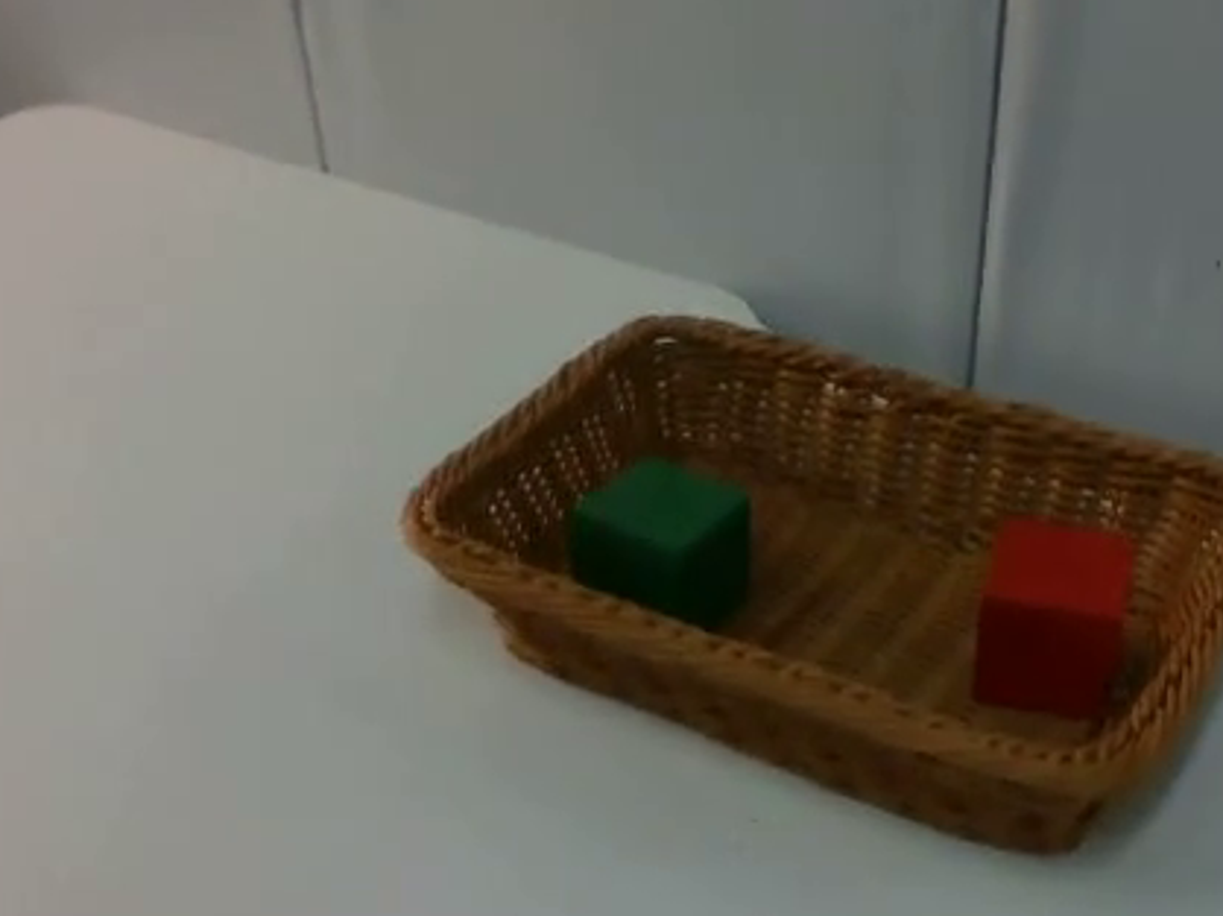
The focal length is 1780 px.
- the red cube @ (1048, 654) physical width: 4.8 cm
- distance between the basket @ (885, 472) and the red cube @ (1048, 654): 14.0 cm
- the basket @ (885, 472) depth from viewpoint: 73.2 cm
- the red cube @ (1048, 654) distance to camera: 62.5 cm
